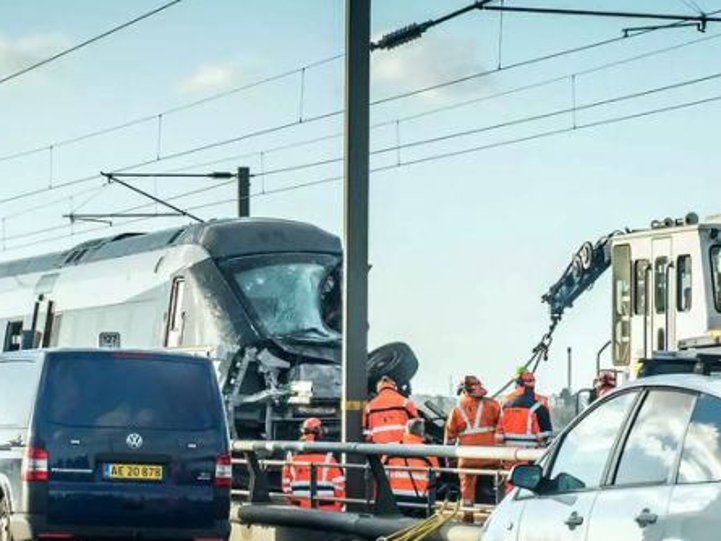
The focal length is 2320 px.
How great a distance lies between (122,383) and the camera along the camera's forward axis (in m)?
18.8

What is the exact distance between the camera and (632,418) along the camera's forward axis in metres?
11.0

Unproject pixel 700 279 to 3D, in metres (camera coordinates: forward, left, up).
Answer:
(25.48, -3.75, -0.10)

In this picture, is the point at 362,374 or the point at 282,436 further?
the point at 282,436

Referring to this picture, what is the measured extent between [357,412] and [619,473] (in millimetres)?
11092

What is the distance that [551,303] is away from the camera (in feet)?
119

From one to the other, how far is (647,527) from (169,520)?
29.4 feet

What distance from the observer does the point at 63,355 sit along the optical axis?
18756 mm

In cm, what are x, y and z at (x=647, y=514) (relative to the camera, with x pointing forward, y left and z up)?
(1028, -127, -108)

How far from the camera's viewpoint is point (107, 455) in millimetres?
18637

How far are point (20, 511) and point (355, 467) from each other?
3466 mm

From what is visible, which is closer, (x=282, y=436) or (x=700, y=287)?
(x=700, y=287)

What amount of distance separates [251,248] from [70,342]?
15.9 ft

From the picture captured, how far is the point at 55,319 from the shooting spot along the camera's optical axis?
122 feet

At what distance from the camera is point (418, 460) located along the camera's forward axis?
2660cm

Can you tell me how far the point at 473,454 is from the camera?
56.2ft

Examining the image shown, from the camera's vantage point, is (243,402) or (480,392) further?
(243,402)

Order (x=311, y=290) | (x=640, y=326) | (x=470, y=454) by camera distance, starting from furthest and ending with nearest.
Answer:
(x=311, y=290)
(x=640, y=326)
(x=470, y=454)

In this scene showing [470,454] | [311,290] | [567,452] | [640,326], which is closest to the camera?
[567,452]

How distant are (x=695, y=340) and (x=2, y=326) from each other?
63.2ft

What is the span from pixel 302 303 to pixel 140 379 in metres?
13.7

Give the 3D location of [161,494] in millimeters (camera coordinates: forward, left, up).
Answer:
(18716, 1595, -1798)

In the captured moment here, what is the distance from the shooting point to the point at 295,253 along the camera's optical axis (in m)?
33.0
